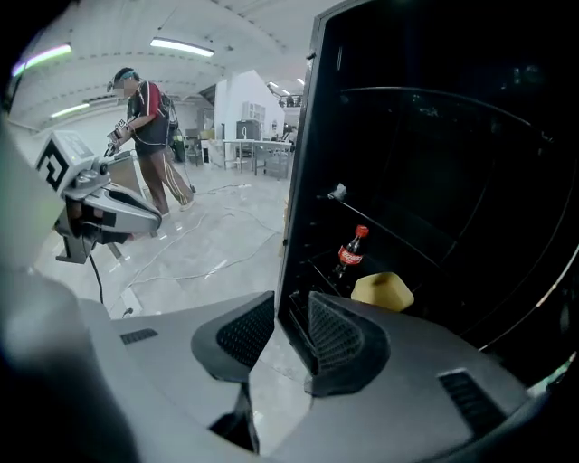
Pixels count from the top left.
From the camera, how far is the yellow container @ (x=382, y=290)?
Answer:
12.7 inches
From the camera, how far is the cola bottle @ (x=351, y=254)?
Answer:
12.0 inches
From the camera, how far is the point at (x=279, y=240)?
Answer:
46.2 inches
